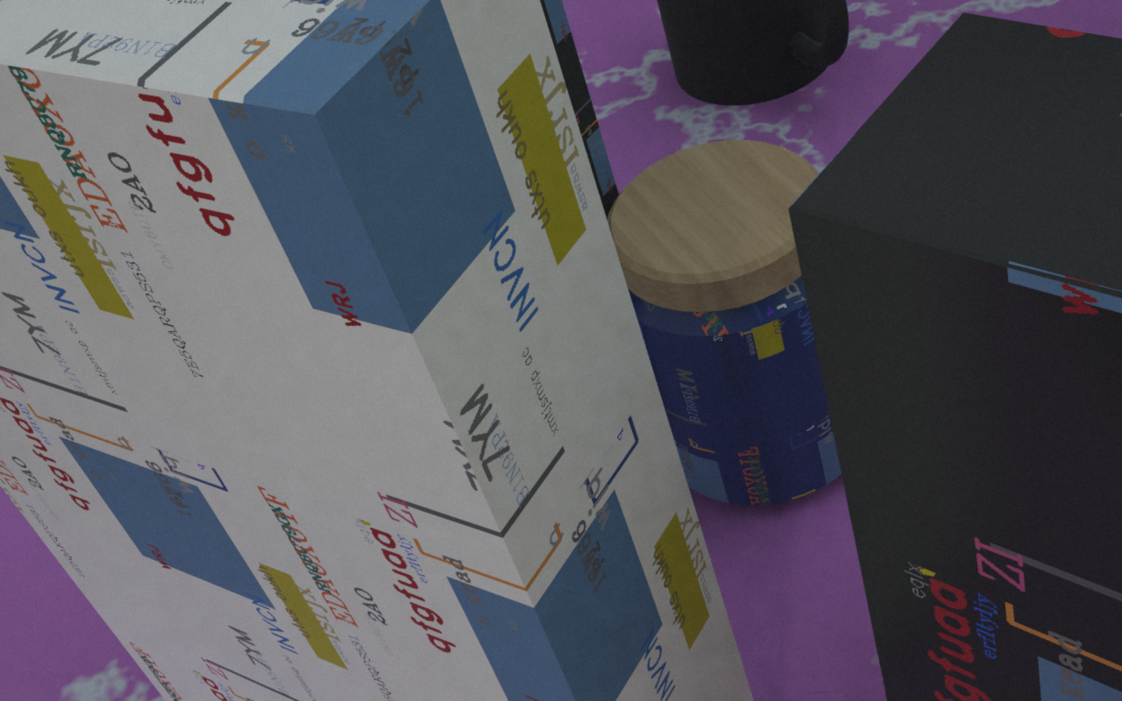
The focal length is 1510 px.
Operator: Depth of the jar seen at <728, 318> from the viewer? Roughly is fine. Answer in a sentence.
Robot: From the lens, the jar seen at <728, 318> is about 44 centimeters away.
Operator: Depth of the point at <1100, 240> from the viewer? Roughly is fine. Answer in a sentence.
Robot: From the lens, the point at <1100, 240> is about 26 centimeters away.
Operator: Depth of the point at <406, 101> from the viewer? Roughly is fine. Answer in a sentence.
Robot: From the lens, the point at <406, 101> is about 23 centimeters away.
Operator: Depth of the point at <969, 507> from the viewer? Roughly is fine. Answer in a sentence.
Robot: From the lens, the point at <969, 507> is about 31 centimeters away.
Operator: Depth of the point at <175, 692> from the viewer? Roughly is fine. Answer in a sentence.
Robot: From the lens, the point at <175, 692> is about 47 centimeters away.
